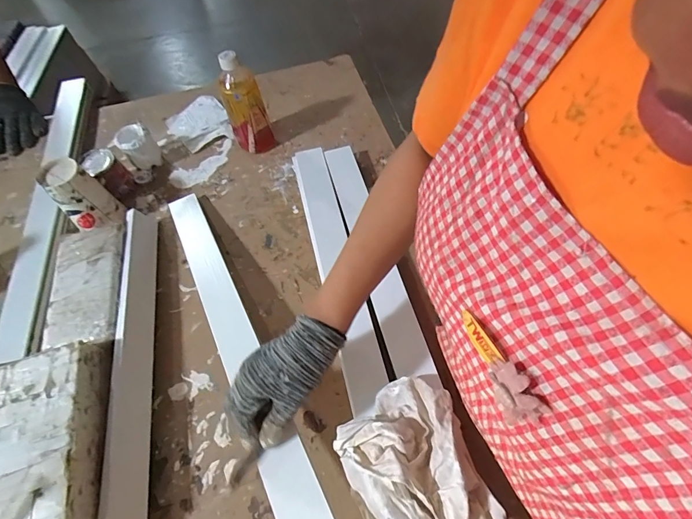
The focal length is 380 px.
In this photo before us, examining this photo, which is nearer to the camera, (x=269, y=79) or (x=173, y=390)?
(x=173, y=390)

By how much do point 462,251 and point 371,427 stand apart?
23.7 cm

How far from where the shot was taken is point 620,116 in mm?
162

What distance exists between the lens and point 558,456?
19.1 centimetres

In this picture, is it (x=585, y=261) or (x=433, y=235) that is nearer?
(x=585, y=261)

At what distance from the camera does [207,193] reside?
2.337 ft

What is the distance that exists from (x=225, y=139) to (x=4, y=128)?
17.78 inches

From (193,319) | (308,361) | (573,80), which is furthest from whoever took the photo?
(193,319)

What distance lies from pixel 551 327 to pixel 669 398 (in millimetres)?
50

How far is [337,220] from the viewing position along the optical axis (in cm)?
67.0

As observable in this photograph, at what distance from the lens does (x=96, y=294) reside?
556 mm

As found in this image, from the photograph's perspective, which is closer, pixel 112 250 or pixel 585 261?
pixel 585 261

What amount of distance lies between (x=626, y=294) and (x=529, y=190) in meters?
0.063

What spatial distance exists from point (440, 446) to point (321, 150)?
1.757 ft

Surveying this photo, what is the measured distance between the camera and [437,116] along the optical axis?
0.349 metres

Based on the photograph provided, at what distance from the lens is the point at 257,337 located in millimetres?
564

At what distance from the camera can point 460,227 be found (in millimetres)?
234

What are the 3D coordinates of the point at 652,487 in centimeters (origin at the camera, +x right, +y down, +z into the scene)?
(12.8, 9.5, 16.0)

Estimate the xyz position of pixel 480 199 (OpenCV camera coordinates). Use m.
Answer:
(0.077, -0.034, 0.221)

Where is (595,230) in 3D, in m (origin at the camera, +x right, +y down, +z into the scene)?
(0.113, -0.013, 0.174)

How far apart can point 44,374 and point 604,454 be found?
56.1 cm

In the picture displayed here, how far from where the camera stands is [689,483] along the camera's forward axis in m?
0.149

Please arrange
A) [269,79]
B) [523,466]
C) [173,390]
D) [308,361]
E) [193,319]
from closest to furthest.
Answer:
1. [523,466]
2. [308,361]
3. [173,390]
4. [193,319]
5. [269,79]
